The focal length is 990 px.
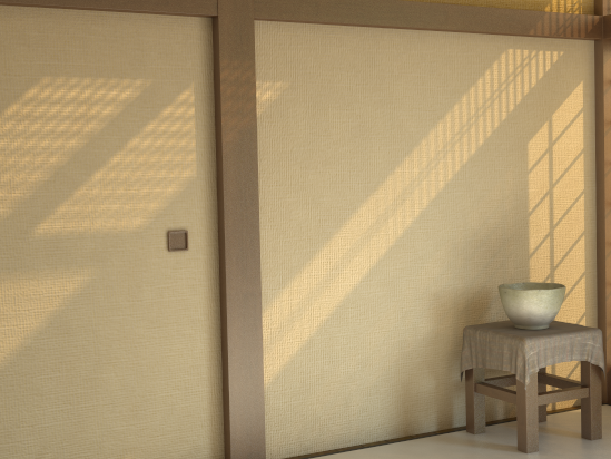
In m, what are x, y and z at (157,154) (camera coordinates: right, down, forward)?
(-0.71, -0.36, 4.73)

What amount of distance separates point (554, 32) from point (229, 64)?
2083mm

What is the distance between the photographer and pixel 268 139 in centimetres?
499

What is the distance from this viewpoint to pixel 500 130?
5.66 metres

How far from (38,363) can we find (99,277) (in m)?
0.47

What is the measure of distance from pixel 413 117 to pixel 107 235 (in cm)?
181

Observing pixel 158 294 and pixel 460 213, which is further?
pixel 460 213

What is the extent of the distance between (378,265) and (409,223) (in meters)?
0.30

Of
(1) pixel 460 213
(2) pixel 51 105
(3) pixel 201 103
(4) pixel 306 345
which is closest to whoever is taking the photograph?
(2) pixel 51 105

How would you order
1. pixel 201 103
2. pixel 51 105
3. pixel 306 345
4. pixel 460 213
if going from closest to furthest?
1. pixel 51 105
2. pixel 201 103
3. pixel 306 345
4. pixel 460 213

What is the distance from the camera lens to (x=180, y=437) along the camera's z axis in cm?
484

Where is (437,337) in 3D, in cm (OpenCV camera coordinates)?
(74, 60, 552)

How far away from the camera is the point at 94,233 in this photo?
15.1 feet

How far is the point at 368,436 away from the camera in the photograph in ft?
17.5

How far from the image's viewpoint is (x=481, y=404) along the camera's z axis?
5.41 meters

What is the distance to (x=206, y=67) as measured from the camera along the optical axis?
4826mm

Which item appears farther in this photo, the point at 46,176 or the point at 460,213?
the point at 460,213

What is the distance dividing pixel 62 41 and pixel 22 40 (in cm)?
18

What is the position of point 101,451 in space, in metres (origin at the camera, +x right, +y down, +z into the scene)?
(-0.95, 1.04, 4.67)

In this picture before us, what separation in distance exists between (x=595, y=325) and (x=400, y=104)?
6.39 feet

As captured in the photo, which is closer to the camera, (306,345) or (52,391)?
(52,391)

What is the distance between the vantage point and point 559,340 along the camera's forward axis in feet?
16.6

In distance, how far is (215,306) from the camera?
490 centimetres
